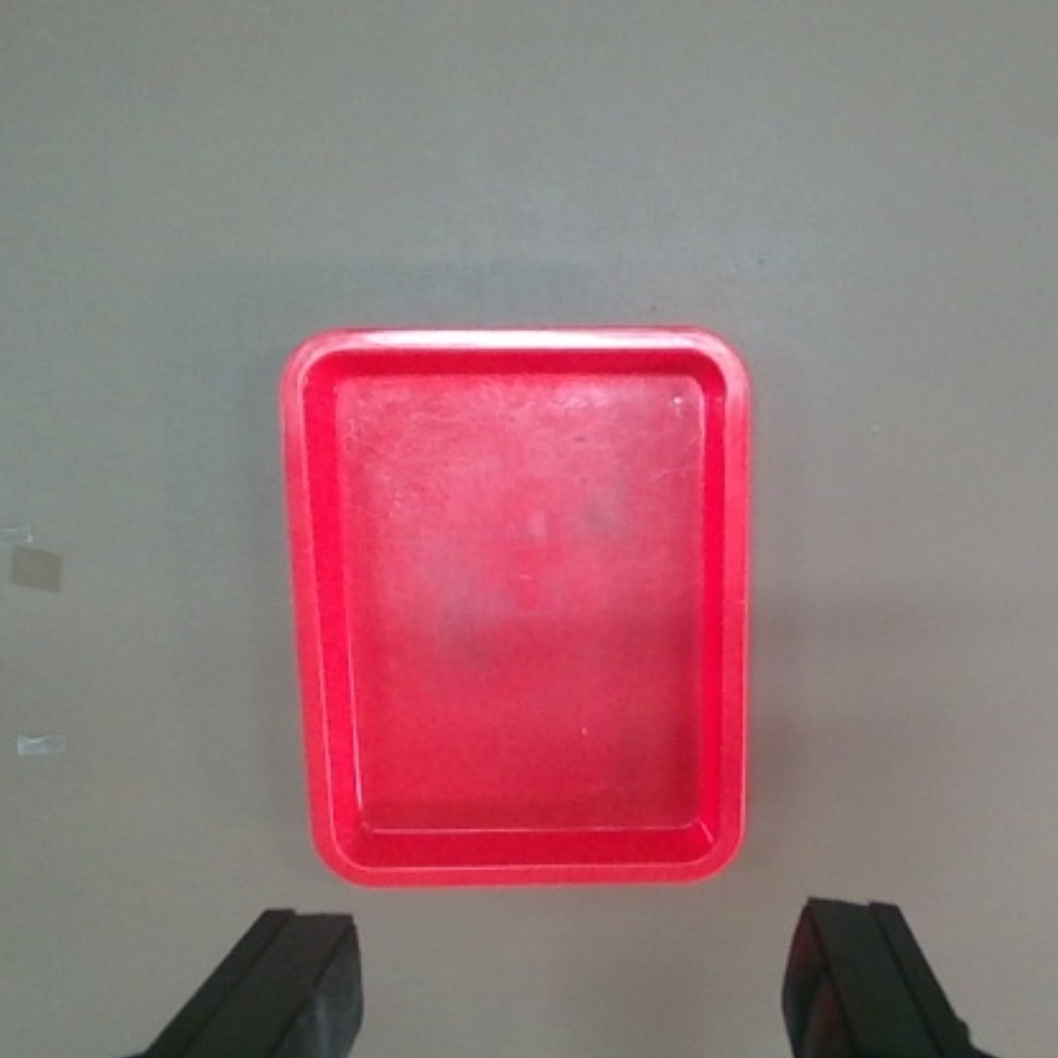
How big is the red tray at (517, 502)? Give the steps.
Physical span ≈ 32.7 cm
Edges: (514, 332), (519, 882)
Span in pixels = √((519 - 514)² + (882 - 332)²) = 550 px
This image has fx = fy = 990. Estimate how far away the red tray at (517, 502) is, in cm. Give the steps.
Depth = focal length × physical span / span in pixels = 990 × 32.7 / 550 = 58.9 cm
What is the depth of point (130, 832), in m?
0.62
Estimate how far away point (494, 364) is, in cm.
56.9
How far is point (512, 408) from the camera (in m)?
0.58
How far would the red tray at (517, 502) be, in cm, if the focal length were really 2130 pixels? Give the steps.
Depth = focal length × physical span / span in pixels = 2130 × 32.7 / 550 = 126.6 cm
